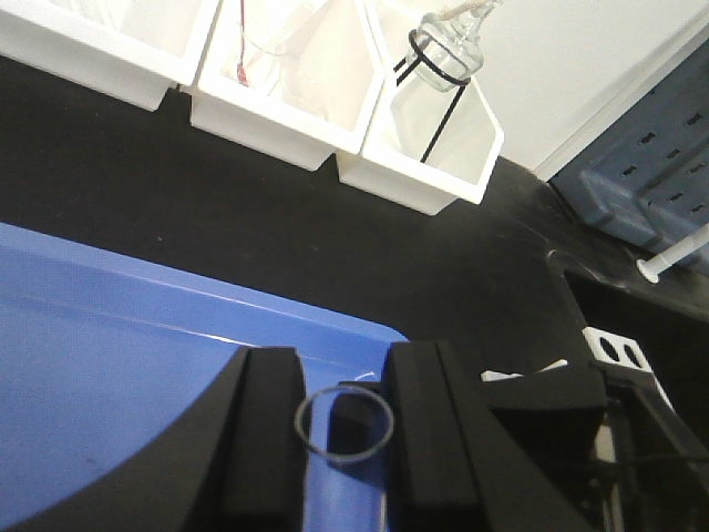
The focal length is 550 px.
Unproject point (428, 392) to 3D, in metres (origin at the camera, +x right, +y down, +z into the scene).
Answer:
(0.015, 0.027, 0.099)

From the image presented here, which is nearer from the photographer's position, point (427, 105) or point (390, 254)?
point (390, 254)

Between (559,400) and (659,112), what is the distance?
743 millimetres

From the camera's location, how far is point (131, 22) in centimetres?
51.7

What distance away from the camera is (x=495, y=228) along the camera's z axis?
2.271ft

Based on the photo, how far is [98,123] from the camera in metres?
0.421

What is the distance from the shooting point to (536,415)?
190mm

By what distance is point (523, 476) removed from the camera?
0.076 m

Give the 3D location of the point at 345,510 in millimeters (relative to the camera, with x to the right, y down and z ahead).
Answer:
(0, 45, 93)

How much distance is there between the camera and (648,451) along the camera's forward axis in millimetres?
177

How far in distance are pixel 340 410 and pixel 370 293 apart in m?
0.379

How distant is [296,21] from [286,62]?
0.150 ft

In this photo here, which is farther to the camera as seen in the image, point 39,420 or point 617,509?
point 39,420

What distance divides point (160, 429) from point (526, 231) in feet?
1.855

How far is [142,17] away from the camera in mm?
525

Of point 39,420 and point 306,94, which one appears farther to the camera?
point 306,94

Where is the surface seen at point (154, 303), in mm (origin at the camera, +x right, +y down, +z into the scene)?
(-116, 37, 333)

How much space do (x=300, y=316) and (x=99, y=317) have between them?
0.125m

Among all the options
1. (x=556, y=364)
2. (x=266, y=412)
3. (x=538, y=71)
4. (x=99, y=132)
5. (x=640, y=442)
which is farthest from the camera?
(x=538, y=71)

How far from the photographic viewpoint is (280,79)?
1.984 feet

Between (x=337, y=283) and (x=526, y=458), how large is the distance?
0.380 metres

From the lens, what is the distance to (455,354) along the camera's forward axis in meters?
0.493

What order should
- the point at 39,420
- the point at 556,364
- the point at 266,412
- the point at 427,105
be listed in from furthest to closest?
the point at 427,105 > the point at 556,364 > the point at 39,420 > the point at 266,412
